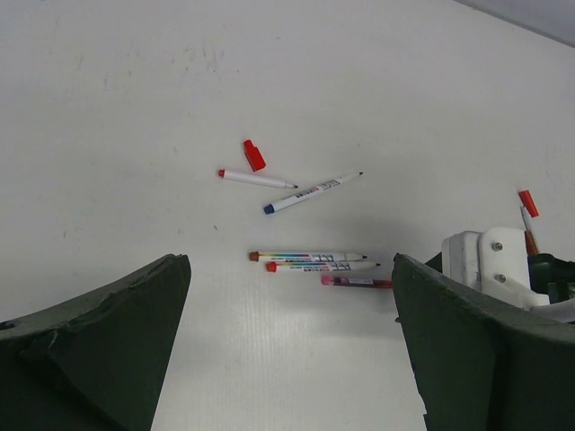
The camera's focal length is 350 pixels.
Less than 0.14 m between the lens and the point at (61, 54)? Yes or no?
no

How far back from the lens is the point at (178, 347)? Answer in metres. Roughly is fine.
Depth: 0.32 m.

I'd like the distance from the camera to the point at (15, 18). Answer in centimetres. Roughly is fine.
Maybe 34 cm.

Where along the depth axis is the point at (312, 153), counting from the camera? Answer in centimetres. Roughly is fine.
It's about 42 cm away.

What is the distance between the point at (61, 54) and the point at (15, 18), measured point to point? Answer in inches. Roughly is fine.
I'd say 2 in.

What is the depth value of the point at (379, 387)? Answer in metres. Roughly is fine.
Estimated at 0.37 m.

